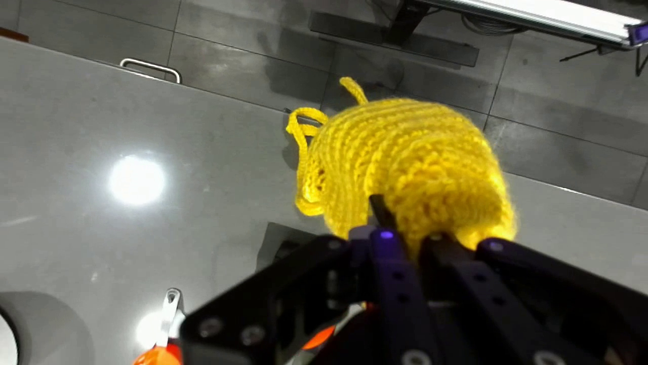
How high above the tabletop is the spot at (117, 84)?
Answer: 0.0 cm
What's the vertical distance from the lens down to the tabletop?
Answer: 49.7 cm
